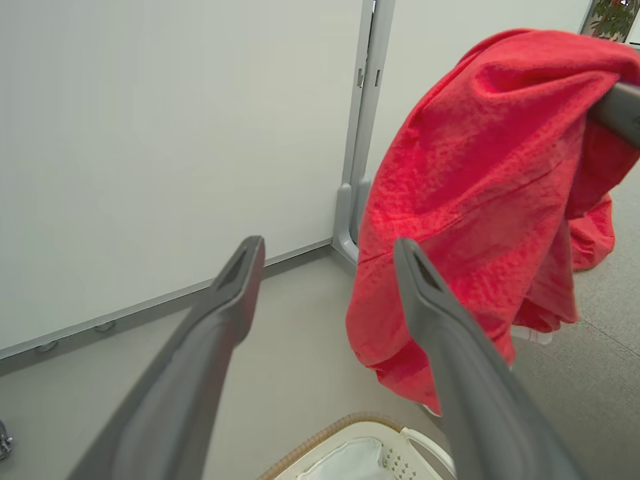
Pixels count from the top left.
**Question:** What is the true 3D distance from the surface at (x=122, y=282) to the surface at (x=6, y=317)? Give it in cm.
**Answer:** 19.2 cm.

**Question:** Find the distance between the surface at (x=122, y=282) and the camera. Give it in cm.
**Answer:** 64.0 cm.

**Question:** How far away from the viewer does the surface at (x=302, y=77) sit? Give it in cm.
**Answer:** 65.0 cm.

**Question:** Say the depth of the surface at (x=279, y=318). Give it in cm.
**Answer:** 72.4 cm.

**Question:** What's the distance between the surface at (x=285, y=146) and the surface at (x=149, y=281)? Give it in cm.
**Answer:** 40.1 cm.

